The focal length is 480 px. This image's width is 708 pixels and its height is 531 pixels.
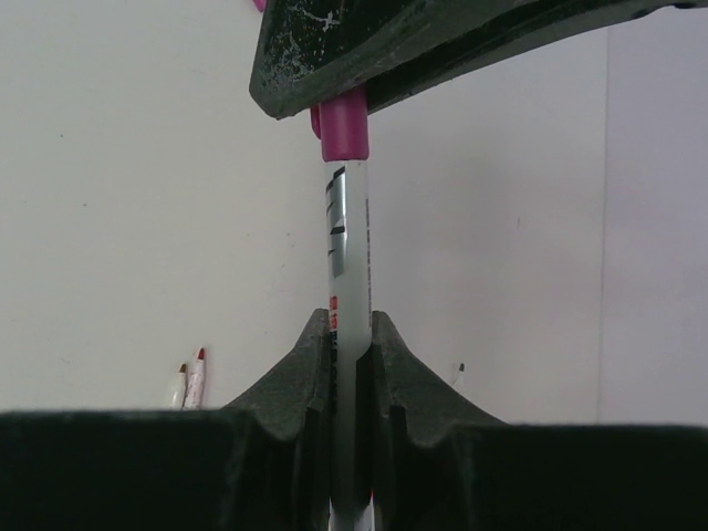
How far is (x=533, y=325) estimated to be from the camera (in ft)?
1.639

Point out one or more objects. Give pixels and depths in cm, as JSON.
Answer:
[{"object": "white pen", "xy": [347, 278], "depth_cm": 11.1}]

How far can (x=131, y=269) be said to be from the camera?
27.2 centimetres

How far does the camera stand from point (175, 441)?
0.033 meters

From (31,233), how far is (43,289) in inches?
1.14

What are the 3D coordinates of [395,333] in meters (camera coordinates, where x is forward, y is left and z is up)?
(0.123, -0.011, -0.017)

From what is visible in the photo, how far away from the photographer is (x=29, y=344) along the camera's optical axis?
0.243 meters

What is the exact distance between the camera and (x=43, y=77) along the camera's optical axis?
0.813 ft

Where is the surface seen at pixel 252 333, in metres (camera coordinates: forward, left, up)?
(0.315, 0.067, -0.045)

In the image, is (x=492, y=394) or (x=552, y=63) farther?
(x=552, y=63)

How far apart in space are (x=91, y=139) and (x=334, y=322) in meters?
0.219

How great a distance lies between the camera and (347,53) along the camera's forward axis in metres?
0.092

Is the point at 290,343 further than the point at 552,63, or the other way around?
the point at 552,63

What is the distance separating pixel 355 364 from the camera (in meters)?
0.110

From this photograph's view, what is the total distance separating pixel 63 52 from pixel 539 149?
1.434 feet

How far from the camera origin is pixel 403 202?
1.293 ft

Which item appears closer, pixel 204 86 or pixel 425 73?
pixel 425 73

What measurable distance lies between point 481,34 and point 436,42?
1.0 cm
